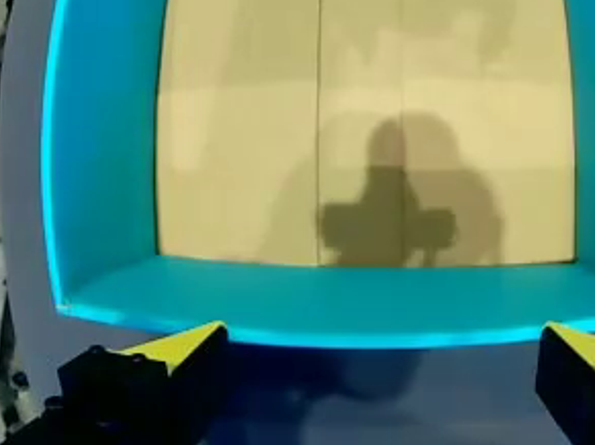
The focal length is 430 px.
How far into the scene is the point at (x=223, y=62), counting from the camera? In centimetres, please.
The camera is 34.3cm from the point at (x=223, y=62).
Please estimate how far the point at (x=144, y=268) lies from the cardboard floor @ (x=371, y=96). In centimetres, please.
Around 22.4cm, point to point.
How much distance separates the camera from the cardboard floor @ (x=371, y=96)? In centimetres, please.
I'd say 32.3cm.
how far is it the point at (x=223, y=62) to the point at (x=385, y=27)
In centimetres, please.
That's roughly 13.7cm.
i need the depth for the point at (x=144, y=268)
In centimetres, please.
Approximately 32.7cm.
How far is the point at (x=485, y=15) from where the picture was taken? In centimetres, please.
I'd say 29.5cm.
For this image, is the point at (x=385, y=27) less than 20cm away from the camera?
No
